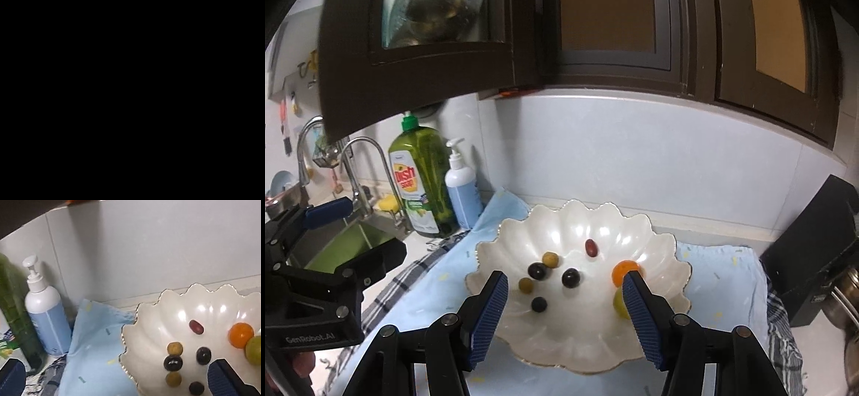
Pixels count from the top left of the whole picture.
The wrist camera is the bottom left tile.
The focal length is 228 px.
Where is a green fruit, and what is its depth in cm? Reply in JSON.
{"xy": [260, 349], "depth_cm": 27.8}
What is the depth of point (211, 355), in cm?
34.0
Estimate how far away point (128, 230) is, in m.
0.36
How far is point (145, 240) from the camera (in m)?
0.37
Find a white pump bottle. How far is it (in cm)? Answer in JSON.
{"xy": [45, 318], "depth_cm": 34.2}
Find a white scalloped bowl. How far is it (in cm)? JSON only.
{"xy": [130, 341], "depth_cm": 33.2}
